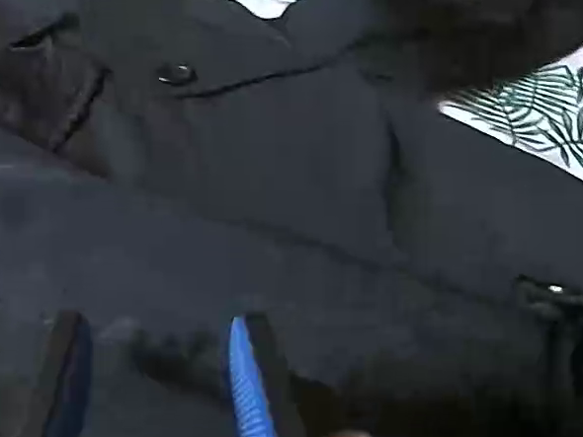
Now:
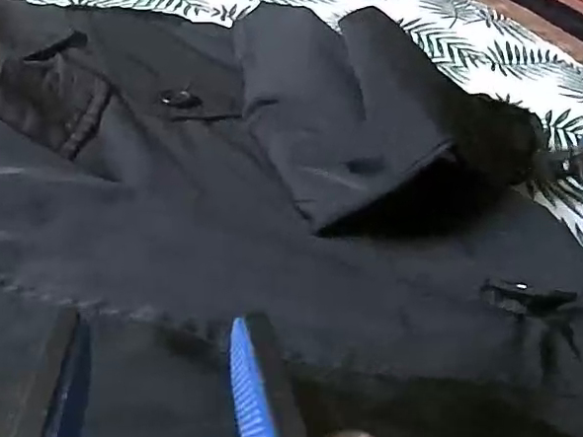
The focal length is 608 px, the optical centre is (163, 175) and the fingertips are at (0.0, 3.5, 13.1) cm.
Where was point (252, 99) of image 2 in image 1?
[256, 72]
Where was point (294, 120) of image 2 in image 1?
[301, 93]
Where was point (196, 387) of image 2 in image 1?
[174, 420]
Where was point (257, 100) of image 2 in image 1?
[261, 73]
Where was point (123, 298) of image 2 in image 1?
[100, 312]
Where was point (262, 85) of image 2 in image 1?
[266, 56]
